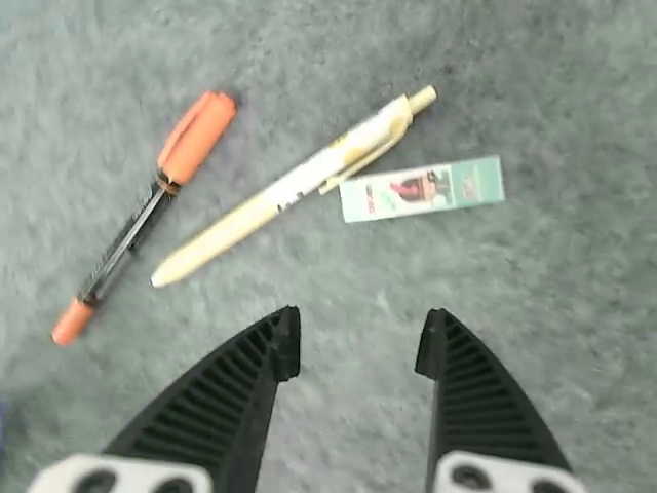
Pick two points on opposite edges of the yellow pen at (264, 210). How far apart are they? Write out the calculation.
Real size ≈ 14.4 cm
Edges: (154, 286), (435, 95)
Size in the image = sqrt((435 - 154)^2 + (286 - 95)^2) = 340 px
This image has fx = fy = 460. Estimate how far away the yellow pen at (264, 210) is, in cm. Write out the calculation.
Depth = focal length * real size / size in the image = 460 * 14.4 / 340 = 19.5 cm
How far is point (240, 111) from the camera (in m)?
0.201
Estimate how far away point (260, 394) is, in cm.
10.1
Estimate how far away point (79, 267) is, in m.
0.222
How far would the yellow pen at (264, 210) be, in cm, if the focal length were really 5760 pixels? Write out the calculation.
Depth = focal length * real size / size in the image = 5760 * 14.4 / 340 = 244.0 cm
